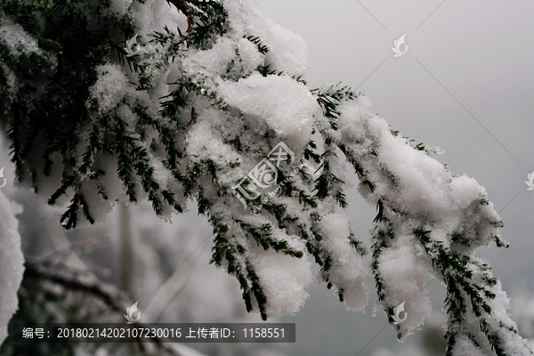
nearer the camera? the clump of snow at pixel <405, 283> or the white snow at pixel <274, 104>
The white snow

